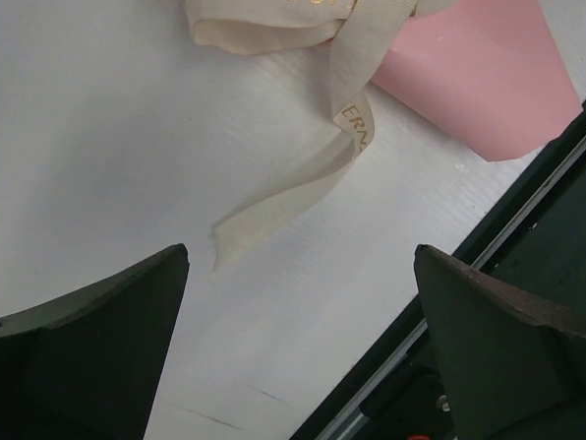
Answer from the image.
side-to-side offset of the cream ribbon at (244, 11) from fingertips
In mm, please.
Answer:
21 left
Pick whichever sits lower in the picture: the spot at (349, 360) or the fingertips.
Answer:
the spot at (349, 360)
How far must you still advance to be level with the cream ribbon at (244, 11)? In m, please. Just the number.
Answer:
0.065
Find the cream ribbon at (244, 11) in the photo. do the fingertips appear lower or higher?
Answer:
lower
